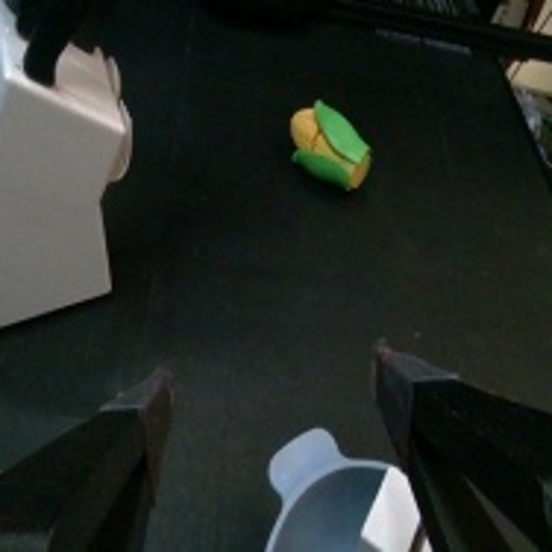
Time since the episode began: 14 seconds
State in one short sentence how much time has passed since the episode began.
14 seconds have passed since the episode began.
Find the distance between the spot at pixel (389, 77) and the camera. In centimetres, please. Leave out the unit.
58
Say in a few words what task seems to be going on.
Picking and placing toy food
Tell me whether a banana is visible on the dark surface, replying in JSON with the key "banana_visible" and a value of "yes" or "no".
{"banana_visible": "no"}
Camera-to-spot at pixel (532, 204) range in centimetres? Leave out the unit.
51
How far is the grey bowl at (324, 518) from the spot at pixel (74, 368) in centimetres? Leave out the unit.
19
Does the grey bowl at (324, 518) sit beyond the 39 cm mark from the camera? Answer yes or no.
No
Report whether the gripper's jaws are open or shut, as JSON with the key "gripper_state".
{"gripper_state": "open"}
